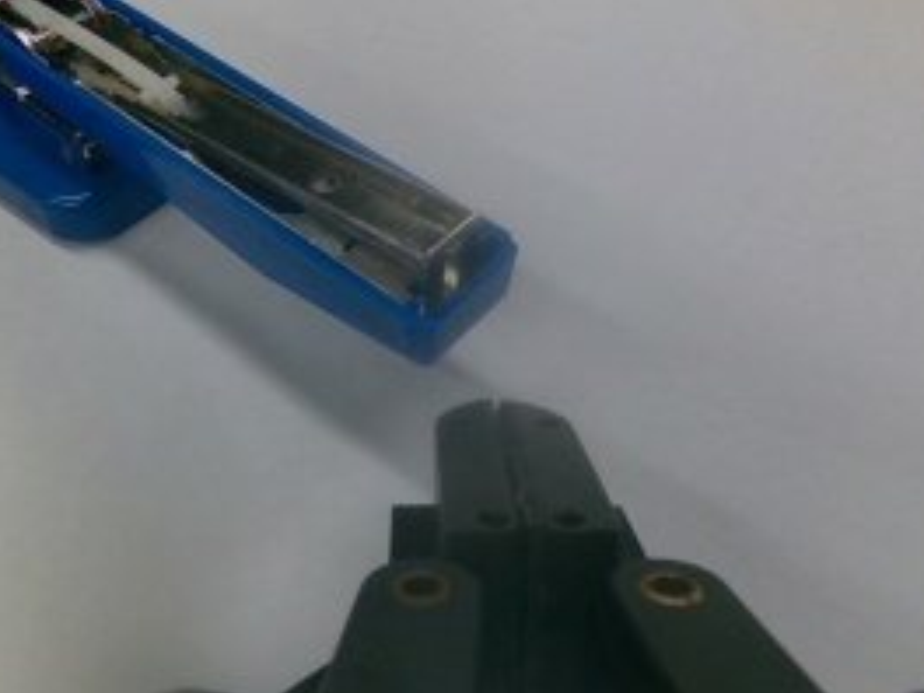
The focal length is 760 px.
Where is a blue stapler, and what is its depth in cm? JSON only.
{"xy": [215, 155], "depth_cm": 13.0}
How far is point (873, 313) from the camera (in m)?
0.16
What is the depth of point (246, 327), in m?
0.15
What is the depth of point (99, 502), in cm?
13.1
